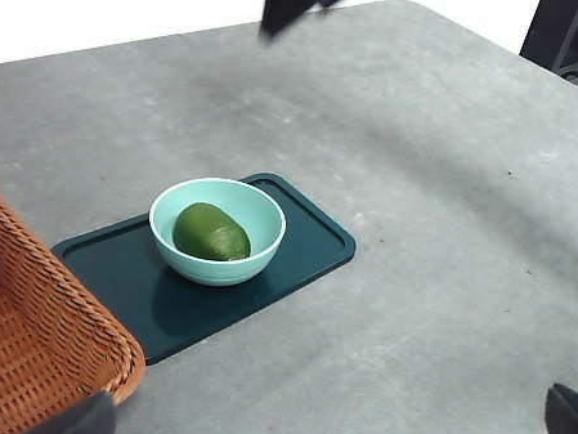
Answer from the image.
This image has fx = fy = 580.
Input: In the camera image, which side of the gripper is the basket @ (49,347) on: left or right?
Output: left
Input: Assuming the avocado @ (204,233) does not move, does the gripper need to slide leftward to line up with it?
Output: yes
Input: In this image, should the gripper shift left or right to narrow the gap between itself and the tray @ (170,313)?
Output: left
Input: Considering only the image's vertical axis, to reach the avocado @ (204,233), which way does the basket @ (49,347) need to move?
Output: up
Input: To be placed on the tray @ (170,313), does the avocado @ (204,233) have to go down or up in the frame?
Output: down
